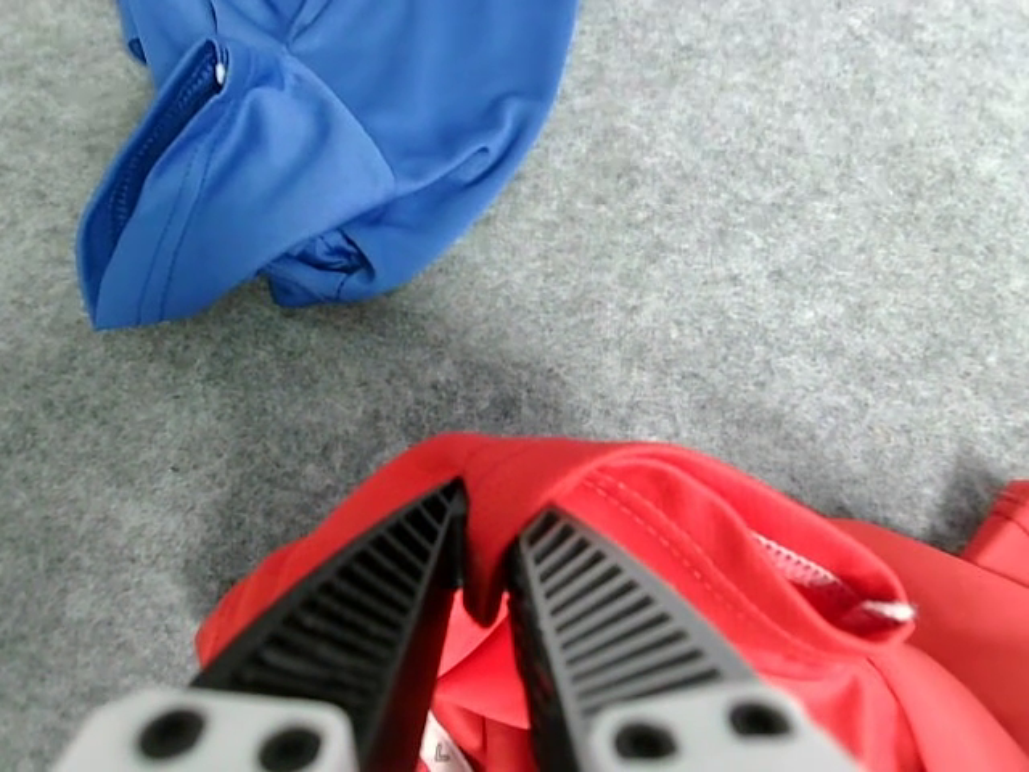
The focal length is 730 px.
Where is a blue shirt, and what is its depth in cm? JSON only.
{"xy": [356, 129], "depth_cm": 24.5}
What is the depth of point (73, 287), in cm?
23.9
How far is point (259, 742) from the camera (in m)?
0.070
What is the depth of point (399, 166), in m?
0.249
